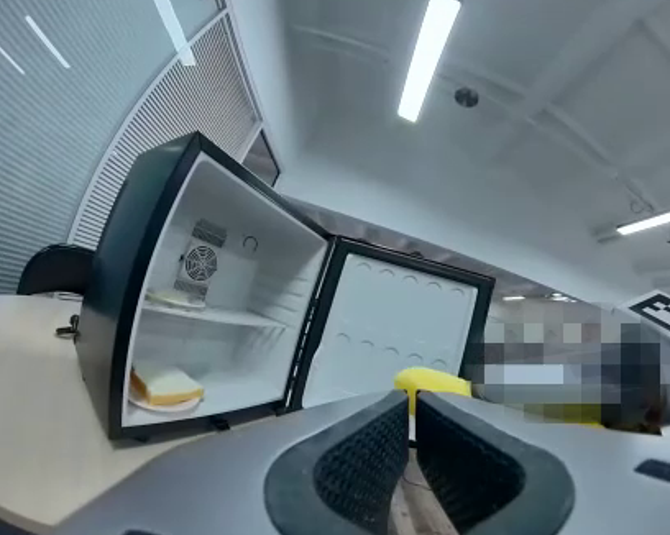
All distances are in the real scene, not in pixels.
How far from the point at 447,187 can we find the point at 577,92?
2043 millimetres

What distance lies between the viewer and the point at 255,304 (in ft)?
2.31

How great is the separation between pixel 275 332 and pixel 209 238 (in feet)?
0.91

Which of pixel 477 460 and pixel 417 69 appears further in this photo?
pixel 417 69

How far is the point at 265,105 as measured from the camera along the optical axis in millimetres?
2126

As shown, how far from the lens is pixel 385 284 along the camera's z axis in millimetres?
583

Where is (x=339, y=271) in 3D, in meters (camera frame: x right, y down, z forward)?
(0.009, 0.010, 0.607)

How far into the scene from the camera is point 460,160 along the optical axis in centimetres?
308.2

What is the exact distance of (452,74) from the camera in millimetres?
2172

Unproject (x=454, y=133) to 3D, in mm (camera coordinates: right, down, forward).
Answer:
(1528, -1866, 2851)

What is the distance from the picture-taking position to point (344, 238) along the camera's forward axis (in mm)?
622

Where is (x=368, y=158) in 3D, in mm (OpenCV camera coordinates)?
(409, -1506, 3240)

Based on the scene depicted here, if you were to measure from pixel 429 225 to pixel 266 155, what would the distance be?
220.5 centimetres

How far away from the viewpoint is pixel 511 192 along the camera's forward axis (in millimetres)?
2969

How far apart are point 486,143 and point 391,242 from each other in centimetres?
195.5

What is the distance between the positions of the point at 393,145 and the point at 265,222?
3202 mm

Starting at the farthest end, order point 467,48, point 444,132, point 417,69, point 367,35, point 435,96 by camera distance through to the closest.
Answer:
point 444,132 → point 435,96 → point 367,35 → point 467,48 → point 417,69

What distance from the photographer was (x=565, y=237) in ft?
9.35

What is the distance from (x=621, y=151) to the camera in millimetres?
1585

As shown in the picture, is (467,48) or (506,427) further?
(467,48)

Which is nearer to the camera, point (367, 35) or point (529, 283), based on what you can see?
point (367, 35)

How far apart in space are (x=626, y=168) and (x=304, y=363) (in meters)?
4.29

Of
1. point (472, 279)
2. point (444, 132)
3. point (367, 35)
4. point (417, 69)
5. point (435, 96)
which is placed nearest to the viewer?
point (472, 279)
